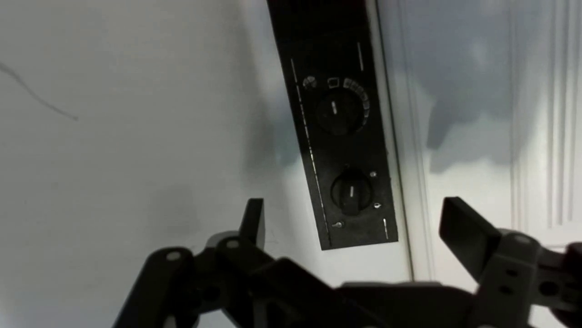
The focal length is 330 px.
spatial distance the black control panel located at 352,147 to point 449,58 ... 69mm
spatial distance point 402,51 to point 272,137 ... 86mm
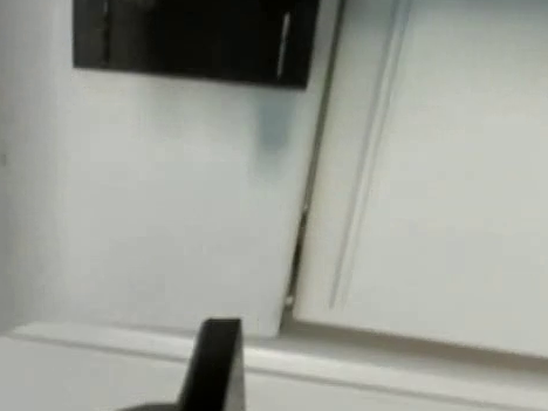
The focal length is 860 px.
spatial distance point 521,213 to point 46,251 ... 119mm
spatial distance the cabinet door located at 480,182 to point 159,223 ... 80mm
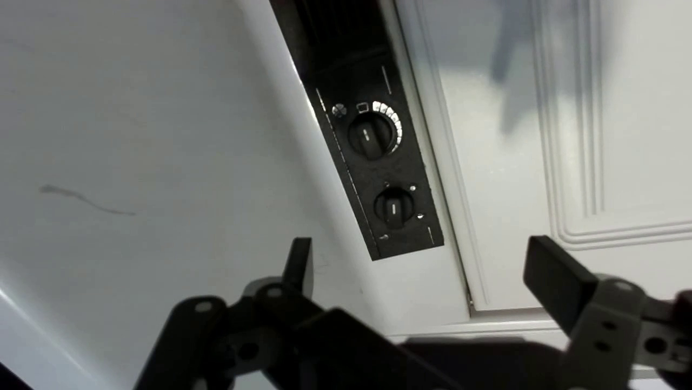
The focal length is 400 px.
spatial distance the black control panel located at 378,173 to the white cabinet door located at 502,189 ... 78mm
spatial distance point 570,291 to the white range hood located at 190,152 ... 158mm
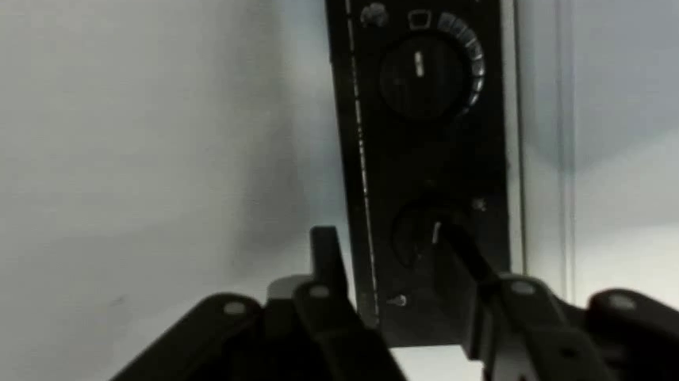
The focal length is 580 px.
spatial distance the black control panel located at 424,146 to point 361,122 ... 21mm
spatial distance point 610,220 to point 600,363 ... 101mm
